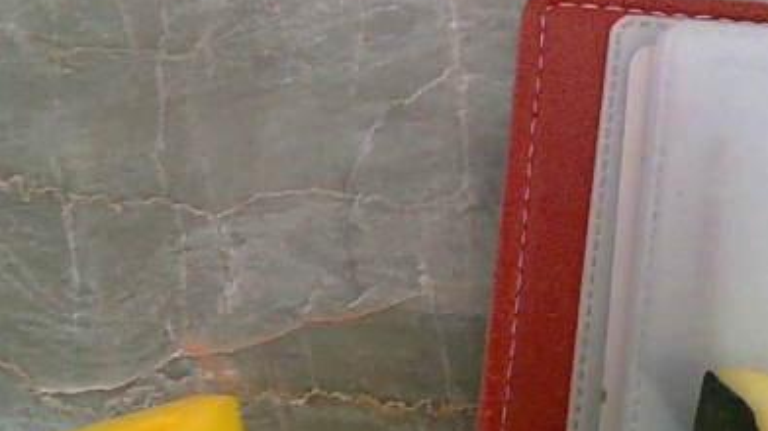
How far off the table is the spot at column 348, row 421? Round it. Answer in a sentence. Relative to the table, the height of the spot at column 348, row 421 is 0 cm.
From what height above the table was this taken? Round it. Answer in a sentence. The lens's height over the table is 11 cm.
